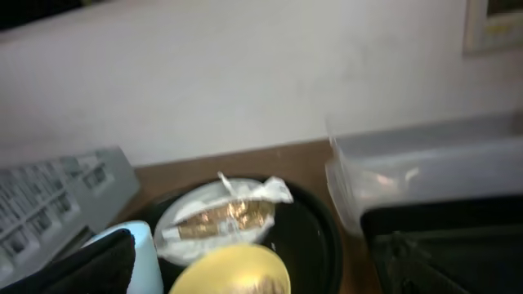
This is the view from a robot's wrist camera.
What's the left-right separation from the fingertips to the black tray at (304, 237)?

Right by 5.8 centimeters.

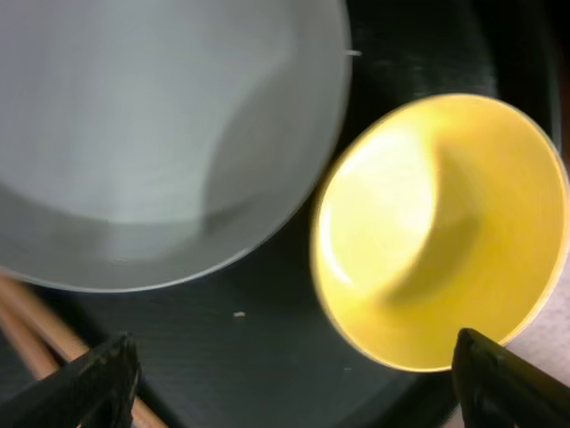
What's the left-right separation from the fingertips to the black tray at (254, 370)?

Left by 2.2 centimeters.

